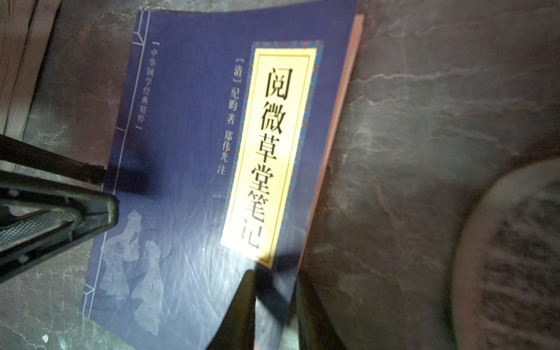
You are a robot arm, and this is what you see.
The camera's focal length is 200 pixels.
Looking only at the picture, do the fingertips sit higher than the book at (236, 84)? No.
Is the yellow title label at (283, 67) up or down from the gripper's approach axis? The gripper should go up.
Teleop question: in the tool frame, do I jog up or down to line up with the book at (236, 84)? Go up.
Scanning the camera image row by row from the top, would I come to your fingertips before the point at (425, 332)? Yes.
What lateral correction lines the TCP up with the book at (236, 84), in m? 0.021 m to the left, approximately.
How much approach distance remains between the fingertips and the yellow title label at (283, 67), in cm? About 3.8 cm, forward only.
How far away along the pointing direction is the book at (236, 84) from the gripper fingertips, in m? That'd be 0.046 m.
